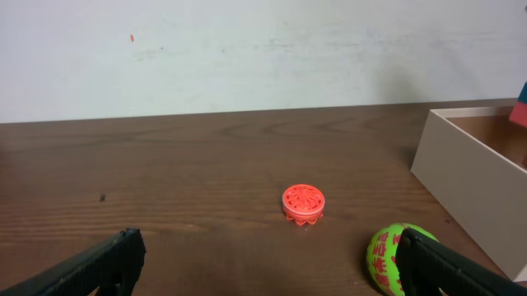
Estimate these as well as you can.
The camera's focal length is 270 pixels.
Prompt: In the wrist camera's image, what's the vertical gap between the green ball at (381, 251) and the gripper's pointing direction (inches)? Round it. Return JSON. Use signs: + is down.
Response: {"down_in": 4}

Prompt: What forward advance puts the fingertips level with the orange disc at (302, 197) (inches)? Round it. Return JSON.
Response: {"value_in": 8}

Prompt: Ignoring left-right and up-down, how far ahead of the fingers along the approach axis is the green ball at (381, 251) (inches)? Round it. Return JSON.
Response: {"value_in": 4}

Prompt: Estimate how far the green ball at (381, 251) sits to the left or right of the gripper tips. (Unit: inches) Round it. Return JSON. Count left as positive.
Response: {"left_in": -4}

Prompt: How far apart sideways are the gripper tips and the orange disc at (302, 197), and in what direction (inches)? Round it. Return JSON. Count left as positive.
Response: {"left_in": -2}

